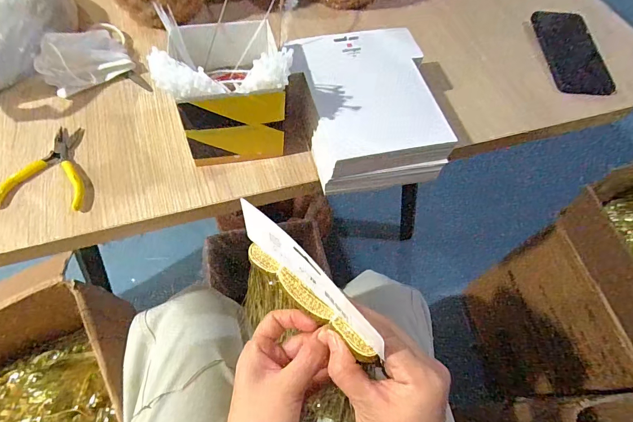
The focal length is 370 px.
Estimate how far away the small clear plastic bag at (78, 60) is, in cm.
45.5
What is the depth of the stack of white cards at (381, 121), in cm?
42.2
